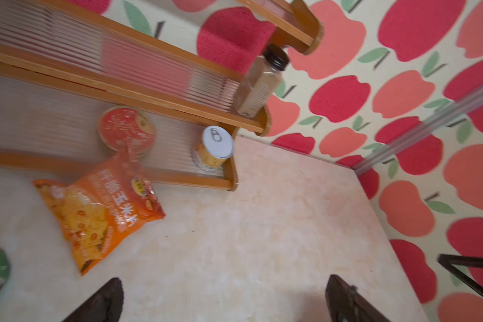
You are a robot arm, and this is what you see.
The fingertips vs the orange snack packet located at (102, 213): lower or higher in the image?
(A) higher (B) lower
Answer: (B)
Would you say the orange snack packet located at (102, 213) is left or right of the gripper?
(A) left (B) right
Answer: (A)
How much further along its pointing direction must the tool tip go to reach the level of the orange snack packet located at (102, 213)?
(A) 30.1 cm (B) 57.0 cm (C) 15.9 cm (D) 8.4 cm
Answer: (C)
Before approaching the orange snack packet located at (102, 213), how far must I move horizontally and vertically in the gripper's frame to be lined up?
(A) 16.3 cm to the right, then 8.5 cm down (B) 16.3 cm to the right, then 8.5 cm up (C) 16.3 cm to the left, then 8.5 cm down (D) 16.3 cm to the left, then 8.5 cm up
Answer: (C)
